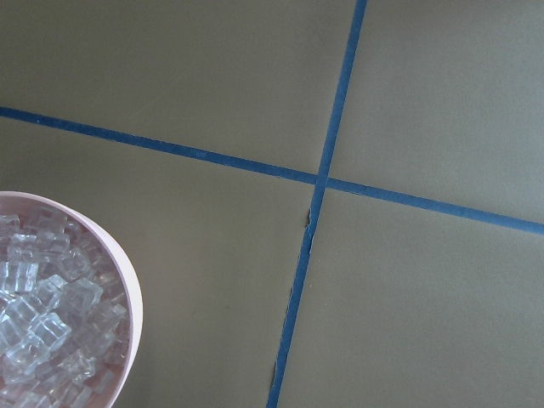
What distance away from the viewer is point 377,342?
377 millimetres

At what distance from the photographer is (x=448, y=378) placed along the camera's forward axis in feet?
1.23

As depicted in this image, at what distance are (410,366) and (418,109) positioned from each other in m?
0.25

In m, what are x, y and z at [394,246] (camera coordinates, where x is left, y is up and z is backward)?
(-0.118, -0.043, -0.380)

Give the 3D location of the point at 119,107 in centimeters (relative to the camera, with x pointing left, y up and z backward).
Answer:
(15.3, 9.5, -39.2)

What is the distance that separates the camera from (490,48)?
38.4 cm

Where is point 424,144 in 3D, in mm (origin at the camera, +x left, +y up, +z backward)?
(-147, 57, -382)

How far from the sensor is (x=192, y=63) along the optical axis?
15.43 inches

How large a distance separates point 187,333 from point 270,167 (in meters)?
0.18

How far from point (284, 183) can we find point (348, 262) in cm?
9.9

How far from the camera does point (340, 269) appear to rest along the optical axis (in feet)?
1.25

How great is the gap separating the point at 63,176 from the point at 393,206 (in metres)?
0.33

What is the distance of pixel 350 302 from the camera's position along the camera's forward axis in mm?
379

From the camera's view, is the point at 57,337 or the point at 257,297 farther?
the point at 257,297

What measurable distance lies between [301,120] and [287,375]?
0.813ft

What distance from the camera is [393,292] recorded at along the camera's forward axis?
0.38 metres

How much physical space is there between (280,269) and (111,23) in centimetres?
30.0

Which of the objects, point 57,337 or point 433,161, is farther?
point 433,161

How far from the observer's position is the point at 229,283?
383mm

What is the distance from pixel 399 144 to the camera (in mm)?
383
